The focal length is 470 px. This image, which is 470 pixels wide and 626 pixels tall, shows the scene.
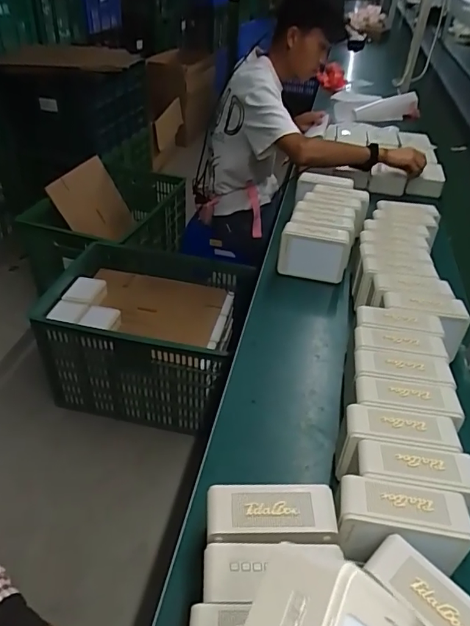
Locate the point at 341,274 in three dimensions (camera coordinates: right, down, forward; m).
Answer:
(0.228, -0.082, 1.001)

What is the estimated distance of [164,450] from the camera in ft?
5.193

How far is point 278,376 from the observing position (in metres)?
0.790

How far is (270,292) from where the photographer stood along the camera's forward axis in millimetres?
1008

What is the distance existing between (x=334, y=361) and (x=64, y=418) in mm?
1228

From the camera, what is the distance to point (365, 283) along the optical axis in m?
0.881

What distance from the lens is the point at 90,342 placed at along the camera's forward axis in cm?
145.3

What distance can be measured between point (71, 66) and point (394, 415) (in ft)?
6.871

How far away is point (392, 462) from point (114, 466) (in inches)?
49.19

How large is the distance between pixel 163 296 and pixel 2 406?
0.733 metres

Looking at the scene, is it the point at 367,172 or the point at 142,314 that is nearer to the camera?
the point at 367,172

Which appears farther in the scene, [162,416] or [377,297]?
[162,416]

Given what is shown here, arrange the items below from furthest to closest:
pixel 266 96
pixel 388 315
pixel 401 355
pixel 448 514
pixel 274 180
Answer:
pixel 274 180 > pixel 266 96 > pixel 388 315 > pixel 401 355 > pixel 448 514

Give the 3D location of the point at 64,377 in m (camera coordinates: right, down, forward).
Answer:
(-0.587, 0.221, 1.603)

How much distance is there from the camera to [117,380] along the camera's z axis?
153.1 cm

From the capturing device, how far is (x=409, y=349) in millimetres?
698

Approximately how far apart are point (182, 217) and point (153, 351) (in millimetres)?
1128

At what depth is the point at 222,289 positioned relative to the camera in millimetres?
1737

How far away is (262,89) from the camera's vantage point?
1.365 m

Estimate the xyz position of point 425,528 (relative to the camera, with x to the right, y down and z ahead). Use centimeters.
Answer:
(20.0, 22.7, 48.9)

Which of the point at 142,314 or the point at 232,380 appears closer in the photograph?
the point at 232,380

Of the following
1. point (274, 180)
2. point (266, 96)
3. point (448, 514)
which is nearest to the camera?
point (448, 514)

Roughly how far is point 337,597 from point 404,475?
0.328 meters
